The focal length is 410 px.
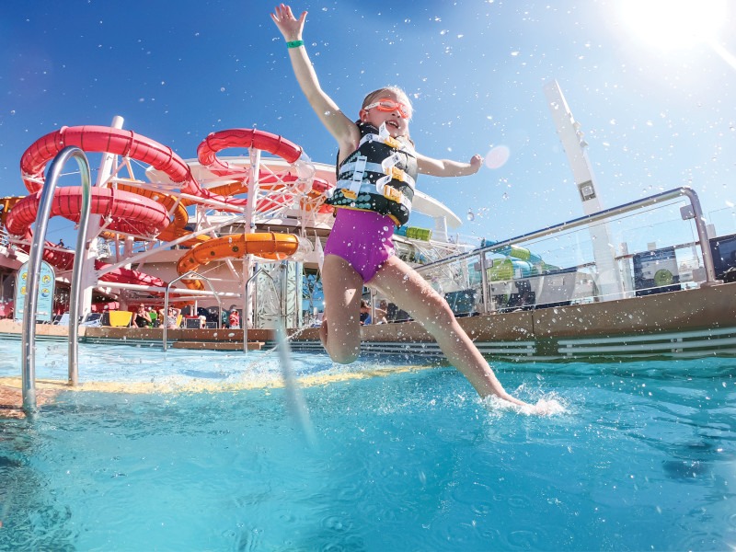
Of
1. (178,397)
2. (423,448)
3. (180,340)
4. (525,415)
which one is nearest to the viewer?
(423,448)

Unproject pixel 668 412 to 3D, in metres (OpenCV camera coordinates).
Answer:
(1.43, 0.65, 1.96)

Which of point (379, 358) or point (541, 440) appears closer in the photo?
point (541, 440)

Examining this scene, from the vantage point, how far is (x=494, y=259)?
5766mm

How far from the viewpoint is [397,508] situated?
3.68ft

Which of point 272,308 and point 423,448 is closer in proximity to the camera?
point 423,448

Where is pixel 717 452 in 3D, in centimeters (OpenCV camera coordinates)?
(119, 60, 140)

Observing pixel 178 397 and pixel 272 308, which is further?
pixel 272 308

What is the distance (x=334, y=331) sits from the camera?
2.29 m

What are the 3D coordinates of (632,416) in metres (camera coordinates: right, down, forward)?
(1.23, 0.65, 1.91)

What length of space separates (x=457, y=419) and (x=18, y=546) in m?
1.63

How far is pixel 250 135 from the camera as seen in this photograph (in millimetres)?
14586

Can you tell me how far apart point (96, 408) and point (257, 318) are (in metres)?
10.0

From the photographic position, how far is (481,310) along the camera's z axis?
19.2 ft

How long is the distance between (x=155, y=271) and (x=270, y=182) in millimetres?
10621

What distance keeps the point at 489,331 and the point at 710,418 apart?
3444 millimetres

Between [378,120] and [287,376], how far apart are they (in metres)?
1.69

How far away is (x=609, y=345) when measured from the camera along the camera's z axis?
406cm

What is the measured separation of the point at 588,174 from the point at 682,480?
9.66 m

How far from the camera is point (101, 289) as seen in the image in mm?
21656

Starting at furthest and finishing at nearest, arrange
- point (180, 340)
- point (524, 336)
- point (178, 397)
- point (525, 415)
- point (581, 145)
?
1. point (180, 340)
2. point (581, 145)
3. point (524, 336)
4. point (178, 397)
5. point (525, 415)

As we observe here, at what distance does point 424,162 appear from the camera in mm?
2736

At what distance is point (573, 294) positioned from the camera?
525 cm
